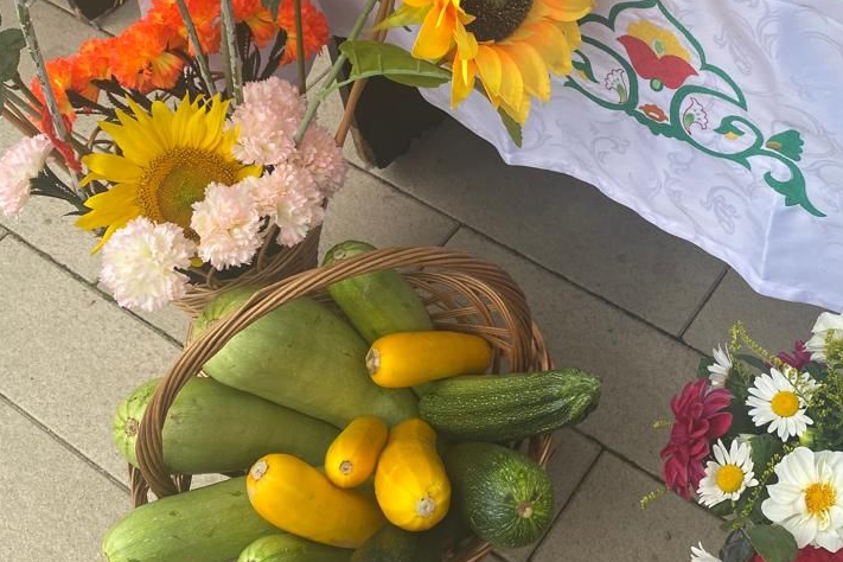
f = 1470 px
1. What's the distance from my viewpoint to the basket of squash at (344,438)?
about 5.0 feet
